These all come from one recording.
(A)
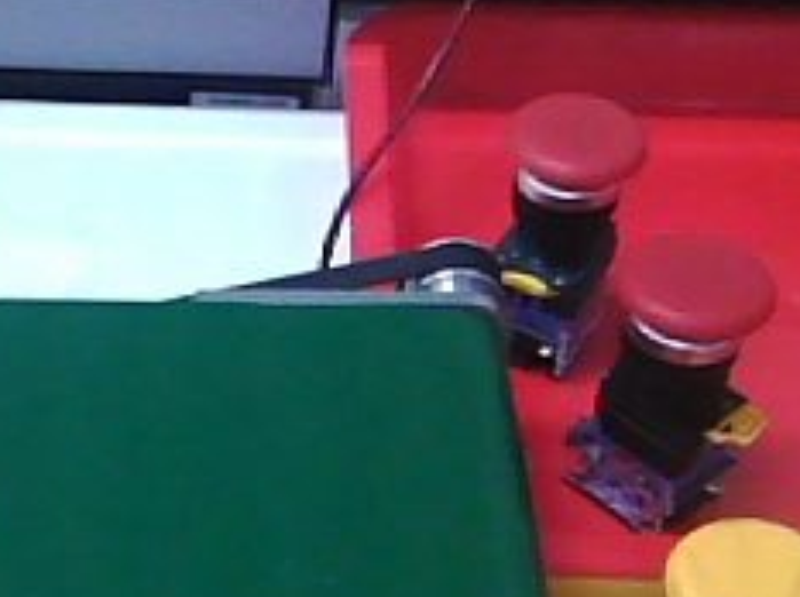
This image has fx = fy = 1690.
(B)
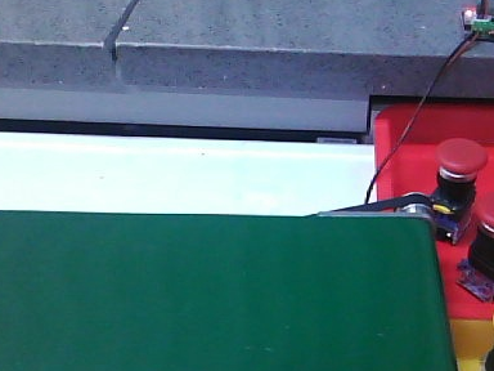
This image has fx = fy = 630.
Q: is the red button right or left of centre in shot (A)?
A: Right
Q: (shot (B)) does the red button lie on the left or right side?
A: Right
